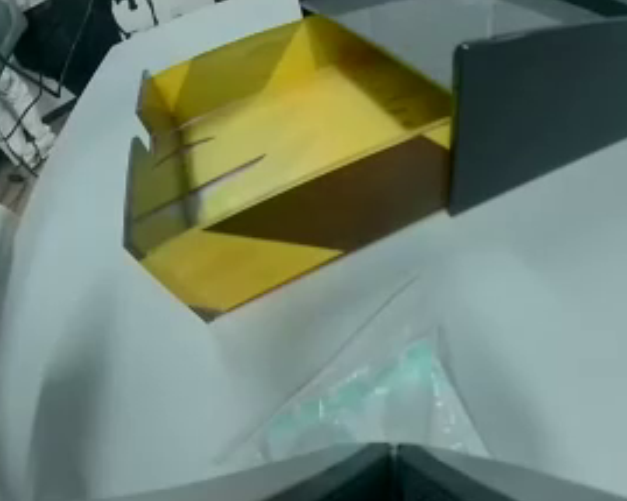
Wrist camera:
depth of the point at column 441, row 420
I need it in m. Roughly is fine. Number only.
0.11

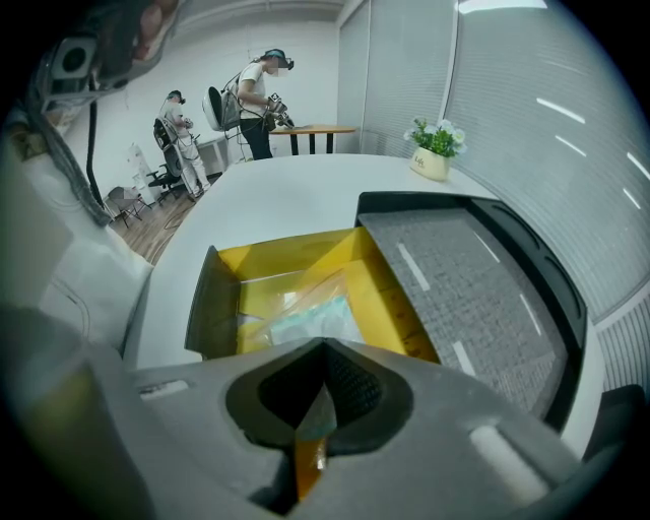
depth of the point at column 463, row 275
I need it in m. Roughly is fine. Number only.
0.08

